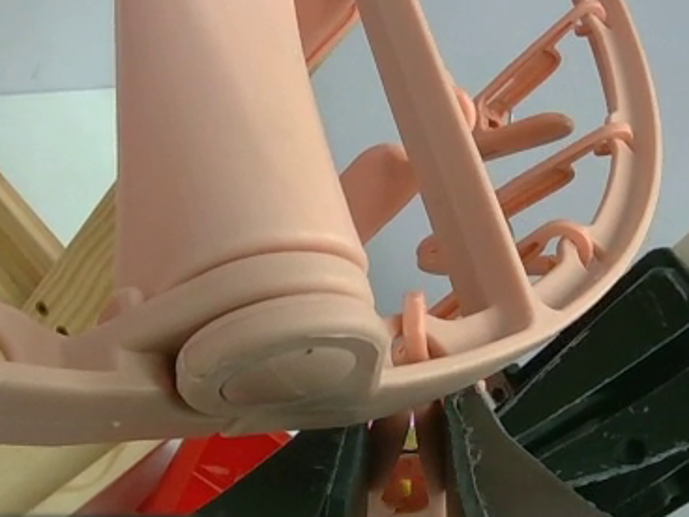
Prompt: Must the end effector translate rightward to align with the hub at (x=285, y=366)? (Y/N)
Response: N

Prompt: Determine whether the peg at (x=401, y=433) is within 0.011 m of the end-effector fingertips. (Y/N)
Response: N

